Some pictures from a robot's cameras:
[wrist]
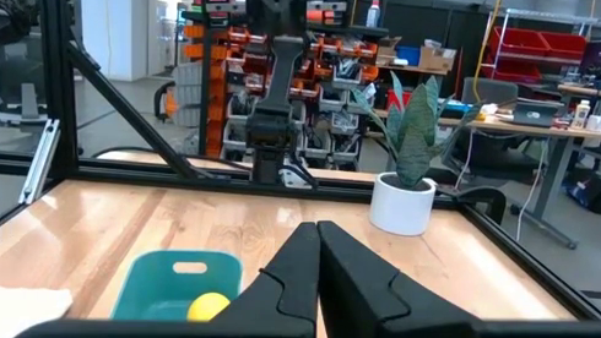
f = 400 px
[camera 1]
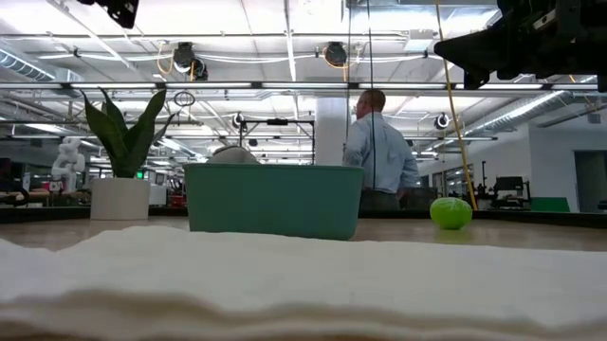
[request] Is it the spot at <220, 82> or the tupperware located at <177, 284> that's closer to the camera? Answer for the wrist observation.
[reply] tupperware located at <177, 284>
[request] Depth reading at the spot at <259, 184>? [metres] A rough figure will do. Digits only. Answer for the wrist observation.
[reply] 0.7
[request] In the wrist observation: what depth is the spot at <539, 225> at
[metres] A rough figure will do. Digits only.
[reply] 2.9
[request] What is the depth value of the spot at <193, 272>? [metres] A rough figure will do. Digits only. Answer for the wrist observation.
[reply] 0.4
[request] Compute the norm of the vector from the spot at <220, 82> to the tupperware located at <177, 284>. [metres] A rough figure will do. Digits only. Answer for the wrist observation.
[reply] 2.2
